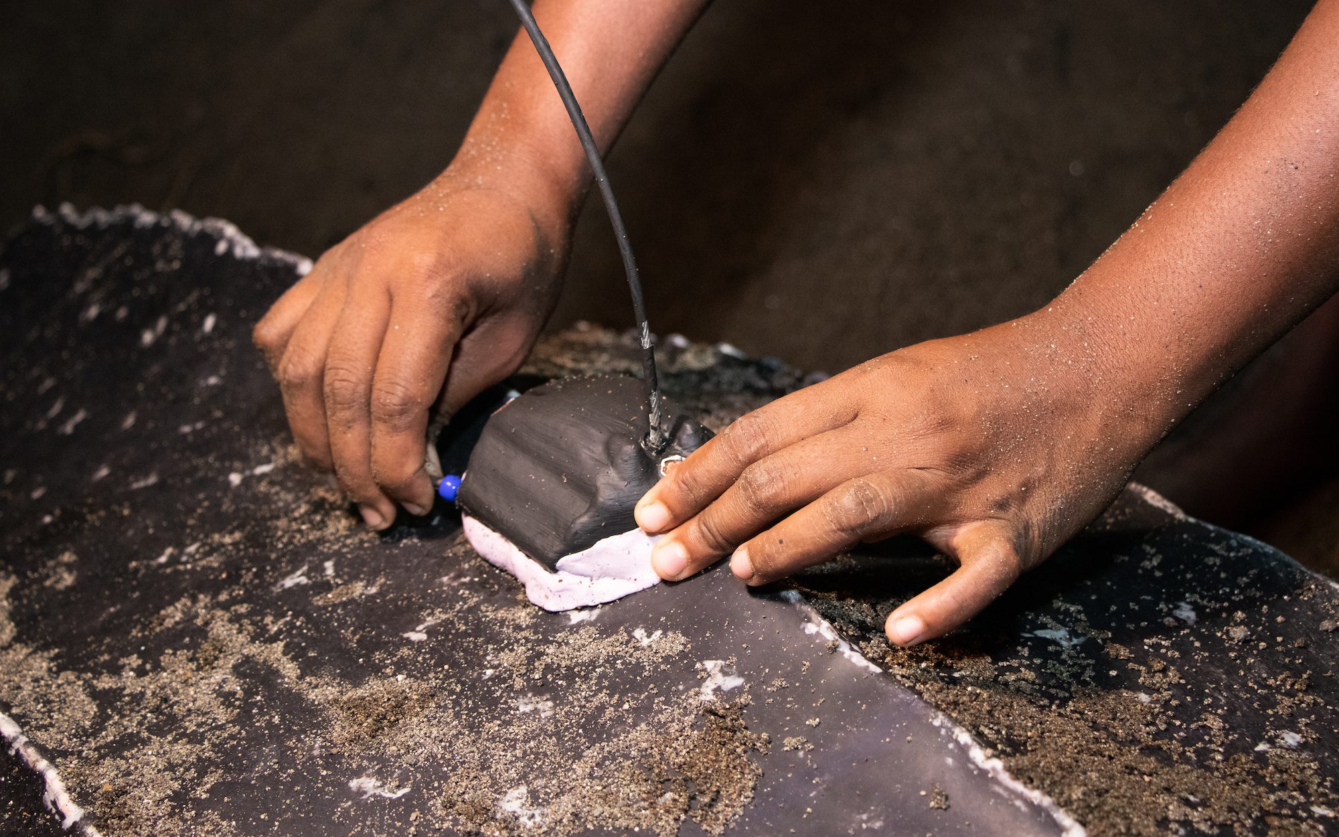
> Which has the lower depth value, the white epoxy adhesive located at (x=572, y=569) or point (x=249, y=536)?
The nearer to the camera, of the white epoxy adhesive located at (x=572, y=569) and point (x=249, y=536), is the white epoxy adhesive located at (x=572, y=569).
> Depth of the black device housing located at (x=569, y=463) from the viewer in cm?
In this image, the depth of the black device housing located at (x=569, y=463) is roughly 44.1 cm.
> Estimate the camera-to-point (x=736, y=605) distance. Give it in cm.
The distance from the camera to point (x=736, y=605) is 41.4 cm.
